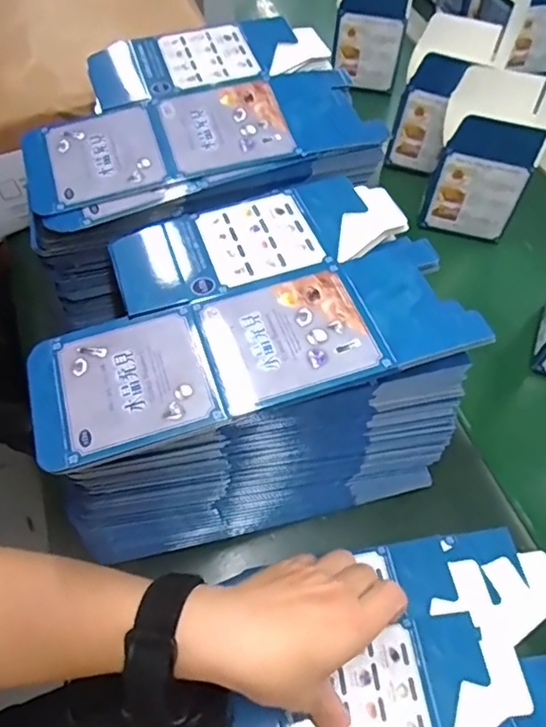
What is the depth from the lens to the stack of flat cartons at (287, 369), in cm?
39.4
